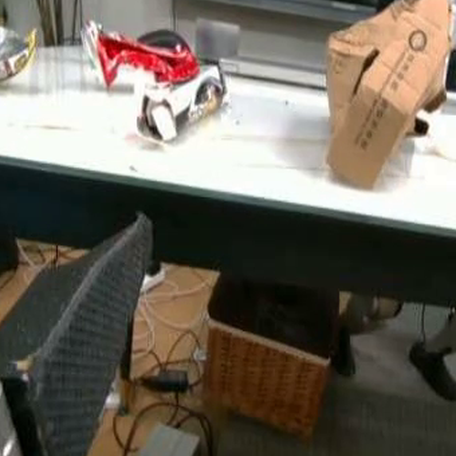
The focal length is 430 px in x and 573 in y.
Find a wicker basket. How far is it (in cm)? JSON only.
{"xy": [271, 381], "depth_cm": 107.1}
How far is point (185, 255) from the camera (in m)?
0.287
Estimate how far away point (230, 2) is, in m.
2.377
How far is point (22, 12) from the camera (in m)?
2.585
